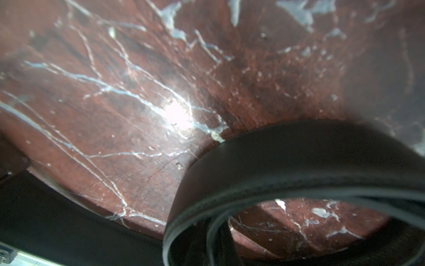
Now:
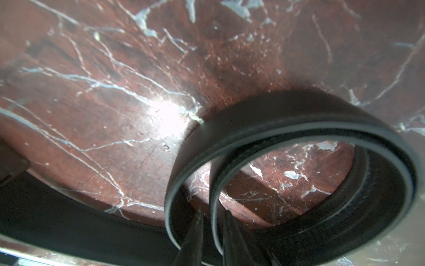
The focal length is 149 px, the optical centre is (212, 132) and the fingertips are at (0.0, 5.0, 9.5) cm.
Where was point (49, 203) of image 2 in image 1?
[47, 206]
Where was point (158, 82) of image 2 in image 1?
[179, 94]
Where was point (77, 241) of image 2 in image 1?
[71, 250]
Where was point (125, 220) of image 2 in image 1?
[125, 229]
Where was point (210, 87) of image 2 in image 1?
[242, 106]
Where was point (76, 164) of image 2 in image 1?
[79, 168]
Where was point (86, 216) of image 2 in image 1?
[85, 222]
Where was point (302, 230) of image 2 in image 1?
out of view
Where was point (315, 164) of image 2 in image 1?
[353, 205]
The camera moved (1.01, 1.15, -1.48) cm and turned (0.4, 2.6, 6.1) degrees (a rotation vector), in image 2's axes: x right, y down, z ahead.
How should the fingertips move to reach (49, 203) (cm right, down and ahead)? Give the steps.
In image 1: (47, 206)
Lens distortion: small
Without the rotation = (47, 206) rotated by (-0.4, -2.6, -6.1) degrees = (40, 230)
Parallax in y = 230 - 203 = 27 px
Pixels from centre = 230 - 132 = 98 px
Depth = (focal length × move down - pixels from centre × move ahead) / parallax = (149 × 1.15 - 98 × (-1.48)) / 27 = (171.35 - (-145.04)) / 27 = 316.39 / 27 = 11.7 cm
Right of the camera ≈ -12.8 cm
Down from the camera ≈ 5.2 cm
Offset = (right, down, depth) - fingertips = (-12.8, 5.2, 11.7) - (0.0, 5.0, 9.5) = (-12.8, 0.2, 2.2) cm
Between the fingers? no
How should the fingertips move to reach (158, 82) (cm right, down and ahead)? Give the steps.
In image 1: (179, 94)
Lens distortion: small, but non-square pixels can throw off triangulation
Estimated depth ≈ 8.0 cm
Right of the camera ≈ -2.9 cm
Down from the camera ≈ -2.5 cm
Offset = (right, down, depth) - fingertips = (-2.9, -2.5, 8.0) - (0.0, 5.0, 9.5) = (-2.9, -7.5, -1.5) cm
Between the fingers? no
